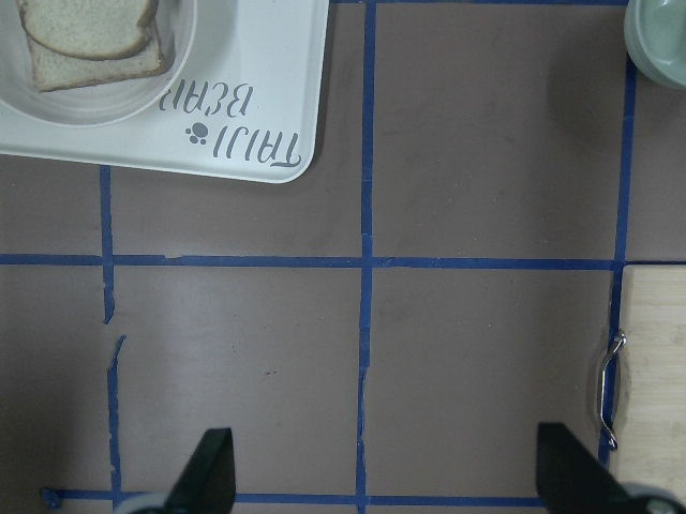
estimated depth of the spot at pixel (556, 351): 0.477 metres
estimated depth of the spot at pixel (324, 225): 0.466 metres
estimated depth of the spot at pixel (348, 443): 0.489 metres
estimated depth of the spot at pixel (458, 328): 0.476 metres
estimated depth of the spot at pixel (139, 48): 0.431 metres
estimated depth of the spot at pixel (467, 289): 0.472 metres
